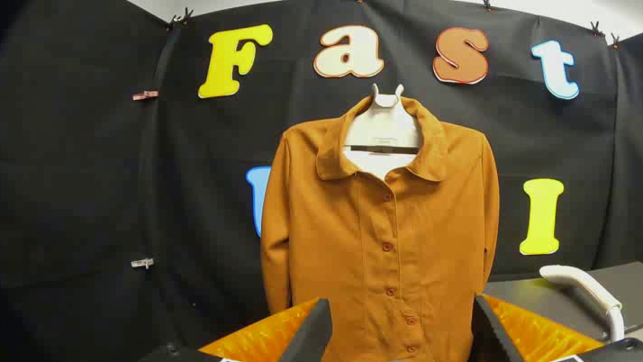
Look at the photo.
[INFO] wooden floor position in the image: not in view
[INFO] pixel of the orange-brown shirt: x=384, y=247
